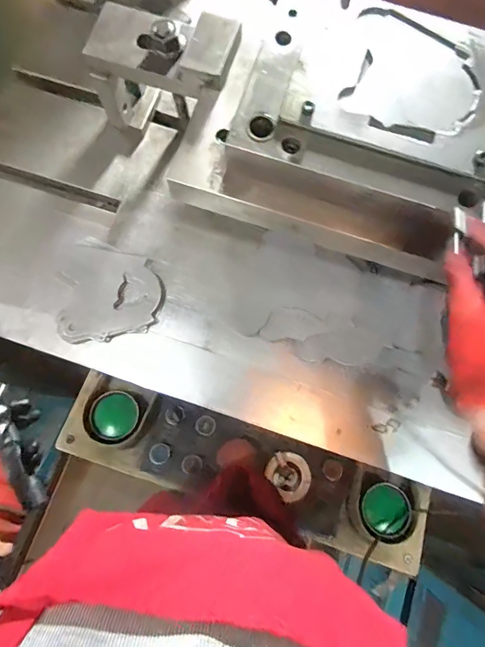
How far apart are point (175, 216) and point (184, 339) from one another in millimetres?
177

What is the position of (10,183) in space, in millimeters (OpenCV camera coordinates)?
(-357, -214, 643)

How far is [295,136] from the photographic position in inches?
16.89

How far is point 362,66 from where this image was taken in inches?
17.33

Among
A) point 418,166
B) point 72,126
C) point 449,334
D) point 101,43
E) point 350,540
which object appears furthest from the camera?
point 72,126

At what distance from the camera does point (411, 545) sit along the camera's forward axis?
23.25 inches

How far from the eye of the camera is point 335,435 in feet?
1.822

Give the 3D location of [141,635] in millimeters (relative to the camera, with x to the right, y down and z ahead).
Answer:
(-52, 161, 217)

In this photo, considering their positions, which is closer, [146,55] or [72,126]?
[146,55]

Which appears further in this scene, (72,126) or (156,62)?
(72,126)

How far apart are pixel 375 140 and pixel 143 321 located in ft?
1.165

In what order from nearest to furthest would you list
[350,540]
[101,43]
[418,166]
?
[418,166], [101,43], [350,540]

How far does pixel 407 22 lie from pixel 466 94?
0.340 ft

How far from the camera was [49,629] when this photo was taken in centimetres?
22.2

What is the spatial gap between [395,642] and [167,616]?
128 millimetres

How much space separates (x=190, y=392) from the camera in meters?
0.579

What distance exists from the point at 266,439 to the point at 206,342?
0.577 ft

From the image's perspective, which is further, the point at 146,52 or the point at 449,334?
the point at 146,52

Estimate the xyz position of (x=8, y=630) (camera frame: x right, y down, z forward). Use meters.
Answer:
(-0.124, 0.163, 0.222)

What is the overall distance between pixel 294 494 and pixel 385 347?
0.250 meters

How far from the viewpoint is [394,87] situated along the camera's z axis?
43.9cm

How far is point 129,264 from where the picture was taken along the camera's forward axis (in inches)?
23.23

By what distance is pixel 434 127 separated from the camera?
0.432 metres
